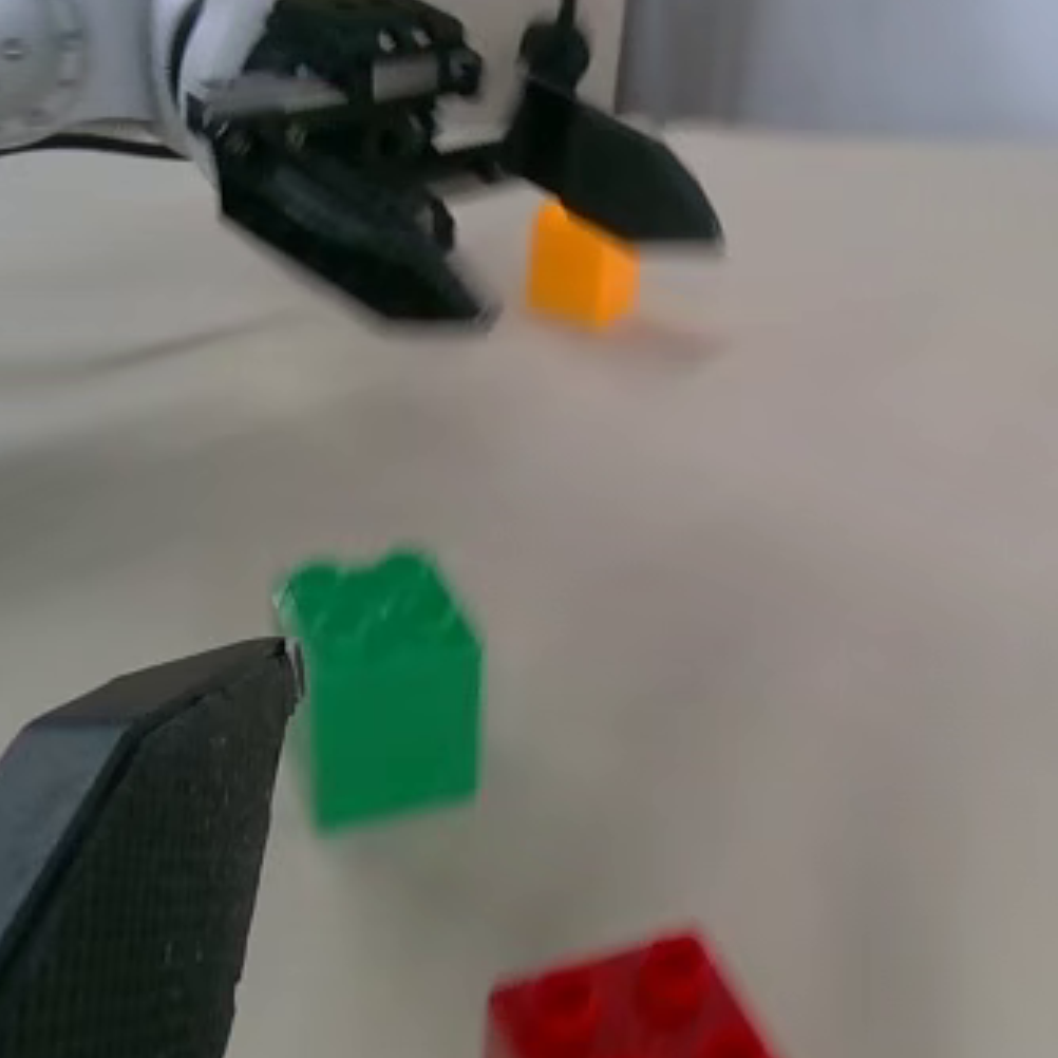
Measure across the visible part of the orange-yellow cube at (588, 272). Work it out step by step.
Real size ~ 4.4 cm
Edge pixels: (526, 252), (637, 289)
Size in pixels = sqrt((637 - 526)**2 + (289 - 252)**2) = 117 px
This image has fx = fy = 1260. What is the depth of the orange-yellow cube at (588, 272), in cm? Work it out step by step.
Depth = focal length * real size / size in pixels = 1260 * 4.4 / 117 = 47.4 cm
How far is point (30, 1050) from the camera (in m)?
0.060
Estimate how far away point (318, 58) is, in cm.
29.1
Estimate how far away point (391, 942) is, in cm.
21.1
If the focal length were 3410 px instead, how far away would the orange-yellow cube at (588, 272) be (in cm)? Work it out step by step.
Depth = focal length * real size / size in pixels = 3410 * 4.4 / 117 = 128.2 cm
